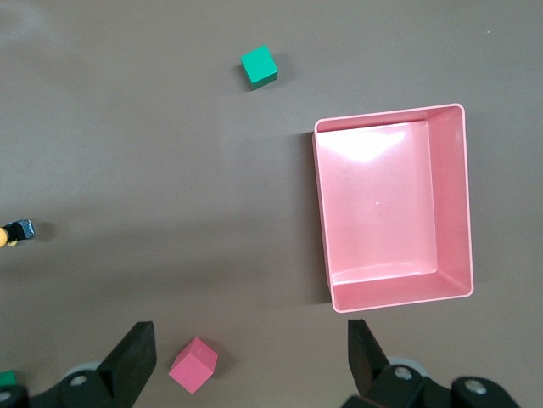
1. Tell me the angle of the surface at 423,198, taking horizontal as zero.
0°
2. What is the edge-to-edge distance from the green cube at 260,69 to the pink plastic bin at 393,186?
0.108 metres
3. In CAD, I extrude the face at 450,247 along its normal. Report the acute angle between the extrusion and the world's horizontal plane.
9°
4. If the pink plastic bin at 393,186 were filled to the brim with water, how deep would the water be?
0.087 metres
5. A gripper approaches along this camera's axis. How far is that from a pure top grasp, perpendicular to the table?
7°
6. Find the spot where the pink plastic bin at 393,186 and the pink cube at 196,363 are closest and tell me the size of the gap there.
0.252 metres
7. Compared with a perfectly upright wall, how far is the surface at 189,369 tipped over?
89°
